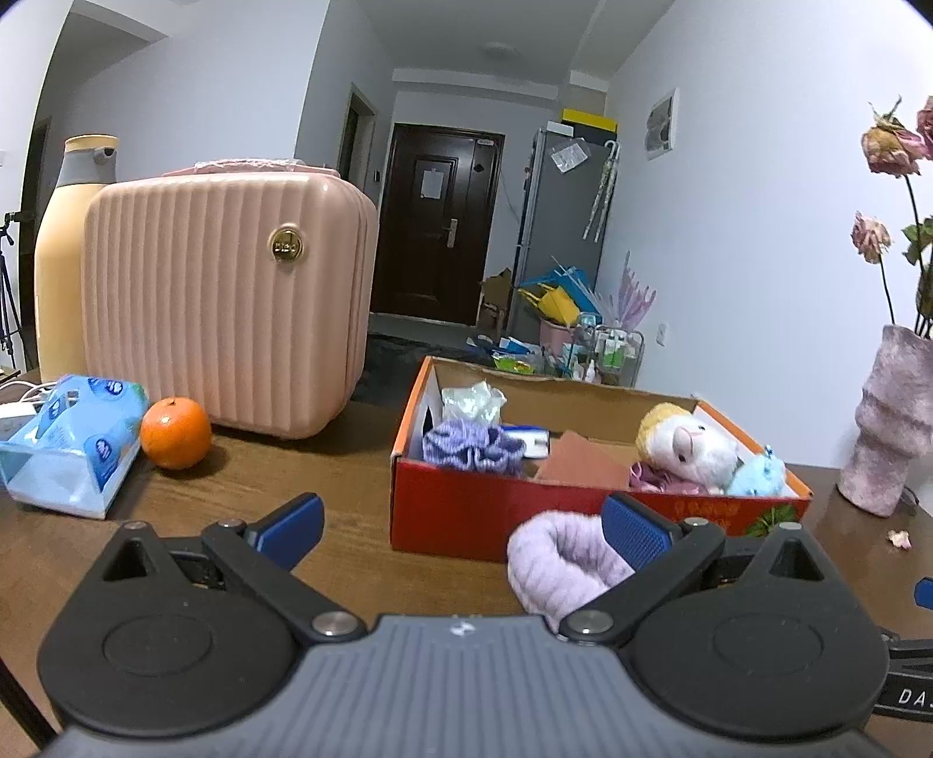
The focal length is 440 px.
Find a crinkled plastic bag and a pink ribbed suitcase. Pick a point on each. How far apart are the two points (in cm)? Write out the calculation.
Crinkled plastic bag: at (472, 400), depth ≈ 40.6 cm
Pink ribbed suitcase: at (228, 308), depth ≈ 31.8 cm
Gap in the image plane ≈ 21.6 cm
Depth gap = 40.6 - 31.8 = 8.8 cm
Straight-line distance = sqrt(gap in the image plane^2 + depth gap^2) = sqrt(21.6^2 + 8.8^2) = 23.3 cm
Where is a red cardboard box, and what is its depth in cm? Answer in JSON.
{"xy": [466, 507], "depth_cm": 25.3}
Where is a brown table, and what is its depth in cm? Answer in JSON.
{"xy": [280, 484], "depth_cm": 31.6}
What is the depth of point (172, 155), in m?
2.096
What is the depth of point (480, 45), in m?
2.852
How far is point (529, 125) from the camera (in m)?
3.936
